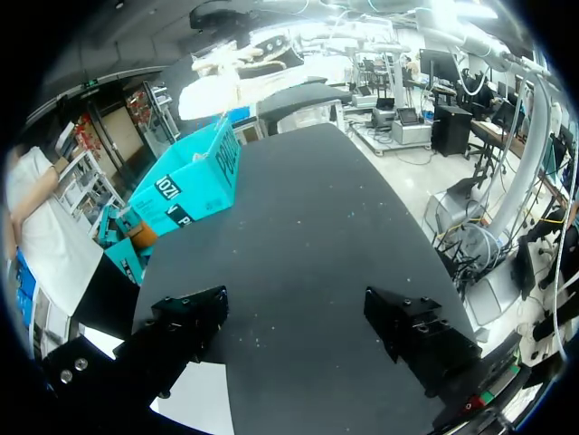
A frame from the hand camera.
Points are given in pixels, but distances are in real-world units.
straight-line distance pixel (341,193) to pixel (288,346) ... 32.8 centimetres
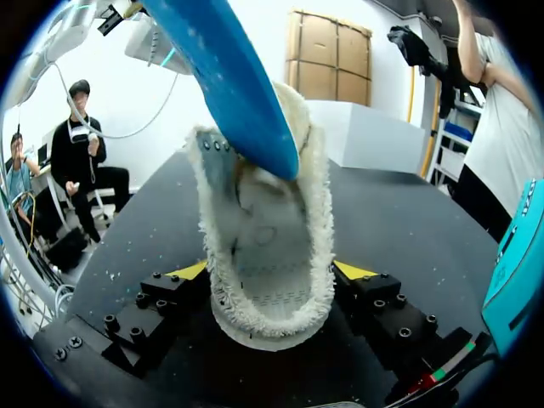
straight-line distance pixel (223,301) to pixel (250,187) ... 7.1 centimetres
